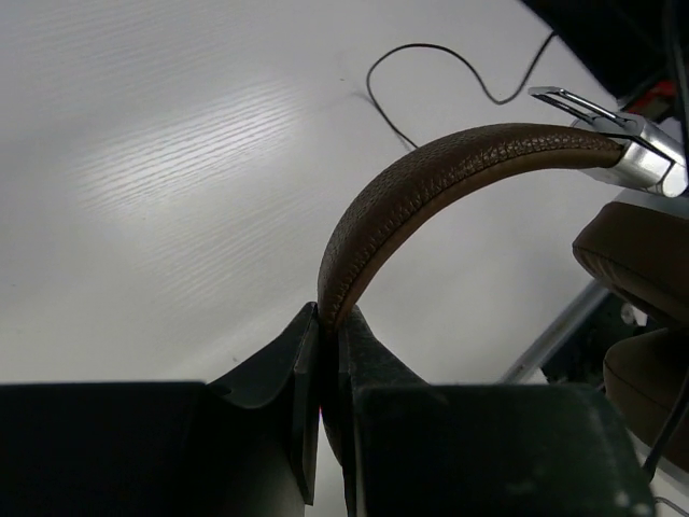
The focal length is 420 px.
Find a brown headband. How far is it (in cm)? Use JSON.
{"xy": [431, 177], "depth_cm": 11.1}
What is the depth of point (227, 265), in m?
0.337
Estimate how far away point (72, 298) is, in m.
0.285
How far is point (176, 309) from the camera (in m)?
0.316
